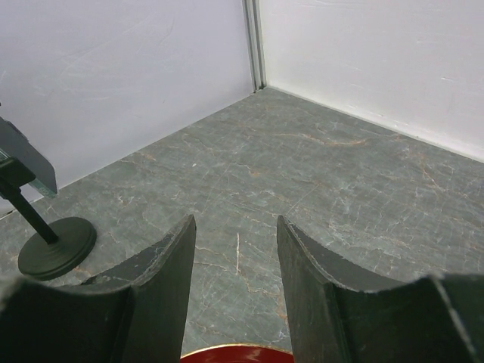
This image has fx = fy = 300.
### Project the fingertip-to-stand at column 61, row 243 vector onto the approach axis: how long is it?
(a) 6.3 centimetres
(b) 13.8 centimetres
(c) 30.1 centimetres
(b) 13.8 centimetres

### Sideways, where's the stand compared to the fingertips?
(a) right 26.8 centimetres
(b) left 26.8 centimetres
(b) left 26.8 centimetres

